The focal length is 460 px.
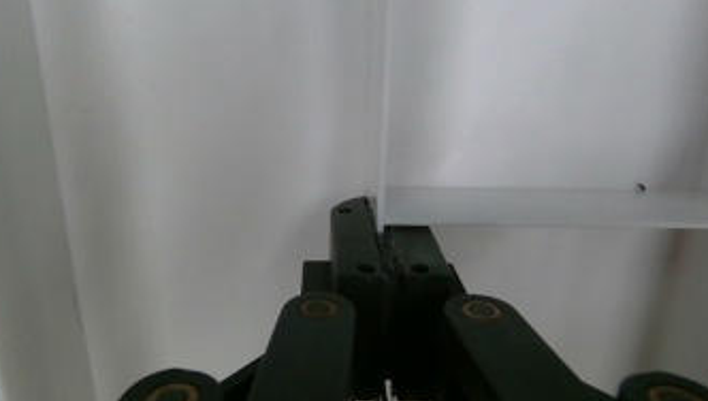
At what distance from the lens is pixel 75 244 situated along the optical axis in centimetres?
17.4

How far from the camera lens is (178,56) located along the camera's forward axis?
157 mm

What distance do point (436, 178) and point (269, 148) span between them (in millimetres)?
60

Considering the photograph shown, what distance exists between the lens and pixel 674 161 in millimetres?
167

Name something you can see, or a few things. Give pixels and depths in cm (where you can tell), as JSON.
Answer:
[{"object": "tray", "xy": [203, 120], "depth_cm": 16.3}, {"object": "thin white divider", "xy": [566, 207]}]

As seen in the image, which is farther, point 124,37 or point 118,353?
point 118,353

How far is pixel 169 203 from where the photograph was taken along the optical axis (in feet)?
0.557

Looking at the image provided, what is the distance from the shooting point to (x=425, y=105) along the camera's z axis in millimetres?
156

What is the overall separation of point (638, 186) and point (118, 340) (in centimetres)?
20.7

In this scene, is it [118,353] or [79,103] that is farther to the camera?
[118,353]

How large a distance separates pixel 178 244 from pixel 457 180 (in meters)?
0.106

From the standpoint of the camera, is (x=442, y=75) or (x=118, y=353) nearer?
(x=442, y=75)

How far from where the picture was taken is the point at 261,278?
17.6 cm

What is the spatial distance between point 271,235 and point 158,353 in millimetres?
71

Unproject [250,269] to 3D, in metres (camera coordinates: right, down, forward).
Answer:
(-0.040, 0.027, 0.175)

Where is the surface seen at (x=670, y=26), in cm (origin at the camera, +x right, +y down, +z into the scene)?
(9.9, -5.5, 15.0)

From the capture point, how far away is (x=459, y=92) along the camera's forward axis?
0.155m

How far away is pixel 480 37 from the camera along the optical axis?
0.148 m
